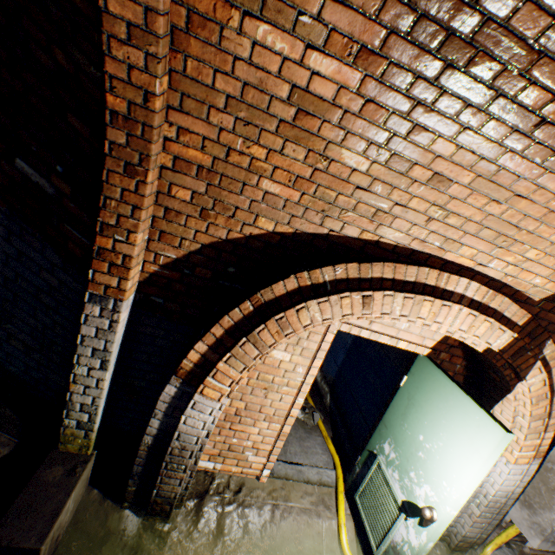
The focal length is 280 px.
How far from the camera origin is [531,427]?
9.23 ft

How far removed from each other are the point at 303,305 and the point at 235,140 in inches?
47.8

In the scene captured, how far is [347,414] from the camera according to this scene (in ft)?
14.8

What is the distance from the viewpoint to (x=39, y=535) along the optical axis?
74.2 inches

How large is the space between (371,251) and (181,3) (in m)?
1.83

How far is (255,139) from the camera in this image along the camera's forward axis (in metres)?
1.70

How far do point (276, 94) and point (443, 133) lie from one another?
0.95m

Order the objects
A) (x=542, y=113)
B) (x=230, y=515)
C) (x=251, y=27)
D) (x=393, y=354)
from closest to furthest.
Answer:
(x=251, y=27) → (x=542, y=113) → (x=230, y=515) → (x=393, y=354)

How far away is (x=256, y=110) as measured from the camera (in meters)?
1.58

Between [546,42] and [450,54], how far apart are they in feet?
1.14

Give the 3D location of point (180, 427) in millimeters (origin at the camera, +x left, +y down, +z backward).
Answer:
(804, 1244, -2309)

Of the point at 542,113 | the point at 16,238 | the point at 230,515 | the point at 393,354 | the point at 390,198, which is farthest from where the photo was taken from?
the point at 393,354

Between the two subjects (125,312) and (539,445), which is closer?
(125,312)

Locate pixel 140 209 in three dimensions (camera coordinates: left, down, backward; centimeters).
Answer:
(89, -44, -181)

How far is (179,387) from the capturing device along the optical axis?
2.25m

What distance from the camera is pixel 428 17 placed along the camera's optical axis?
3.76 feet

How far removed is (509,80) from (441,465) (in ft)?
9.21

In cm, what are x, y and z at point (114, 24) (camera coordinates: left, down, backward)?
(74, -115, -126)

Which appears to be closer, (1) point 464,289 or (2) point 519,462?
(1) point 464,289

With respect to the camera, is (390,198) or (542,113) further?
(390,198)

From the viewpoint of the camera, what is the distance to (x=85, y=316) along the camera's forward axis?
2057mm

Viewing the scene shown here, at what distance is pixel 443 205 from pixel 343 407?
3.83 m

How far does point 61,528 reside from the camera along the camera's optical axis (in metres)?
2.14
